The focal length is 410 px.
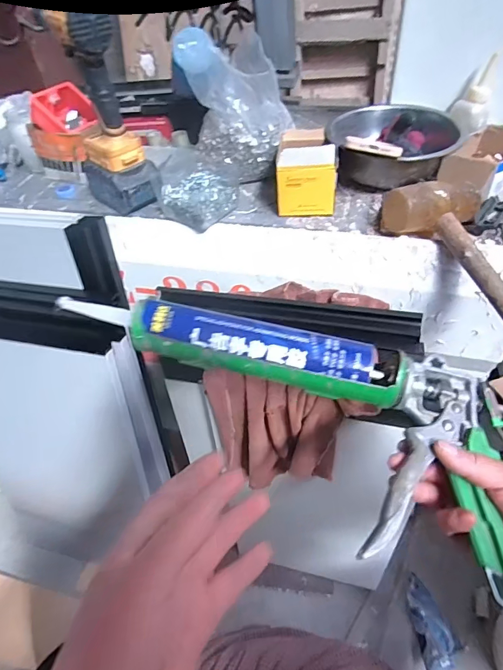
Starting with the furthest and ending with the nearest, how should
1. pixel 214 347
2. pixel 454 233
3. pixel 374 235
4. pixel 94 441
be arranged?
pixel 94 441, pixel 374 235, pixel 454 233, pixel 214 347

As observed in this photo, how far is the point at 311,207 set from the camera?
595 mm

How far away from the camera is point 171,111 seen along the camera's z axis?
2.455 ft

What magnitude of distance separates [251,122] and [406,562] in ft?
3.217

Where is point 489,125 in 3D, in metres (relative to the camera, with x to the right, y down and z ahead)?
(0.361, -0.319, 0.630)

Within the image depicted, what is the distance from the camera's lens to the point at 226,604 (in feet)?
0.825

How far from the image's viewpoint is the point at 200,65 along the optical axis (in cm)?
58.4

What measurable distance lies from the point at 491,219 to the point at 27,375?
842 millimetres

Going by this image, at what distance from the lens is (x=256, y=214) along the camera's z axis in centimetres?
62.4

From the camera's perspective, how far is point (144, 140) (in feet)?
2.525

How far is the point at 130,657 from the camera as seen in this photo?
0.178 meters

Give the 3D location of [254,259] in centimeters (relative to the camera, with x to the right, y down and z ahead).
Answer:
(0.4, -11.3, 61.5)

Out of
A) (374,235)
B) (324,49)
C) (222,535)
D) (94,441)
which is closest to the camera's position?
(222,535)

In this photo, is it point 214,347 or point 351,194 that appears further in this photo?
point 351,194

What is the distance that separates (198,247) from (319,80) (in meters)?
2.205

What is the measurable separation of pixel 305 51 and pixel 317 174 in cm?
222.4

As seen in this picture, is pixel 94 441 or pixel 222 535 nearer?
pixel 222 535

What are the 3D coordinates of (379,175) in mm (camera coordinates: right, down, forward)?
(187, -231, 602)

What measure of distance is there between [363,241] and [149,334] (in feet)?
1.112

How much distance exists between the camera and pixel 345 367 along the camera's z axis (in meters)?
0.359

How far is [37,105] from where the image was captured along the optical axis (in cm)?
67.2

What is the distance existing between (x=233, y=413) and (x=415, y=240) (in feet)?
1.118

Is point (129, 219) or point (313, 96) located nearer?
point (129, 219)
